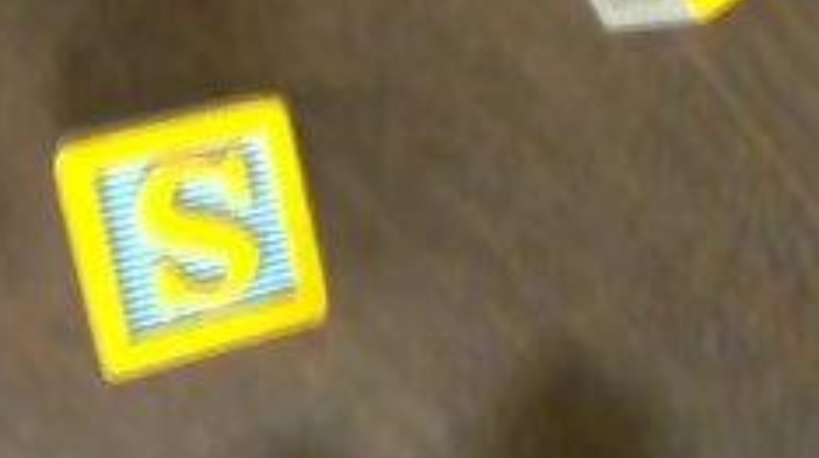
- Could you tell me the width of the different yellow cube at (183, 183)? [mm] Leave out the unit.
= 30
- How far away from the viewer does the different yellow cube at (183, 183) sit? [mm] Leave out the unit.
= 147
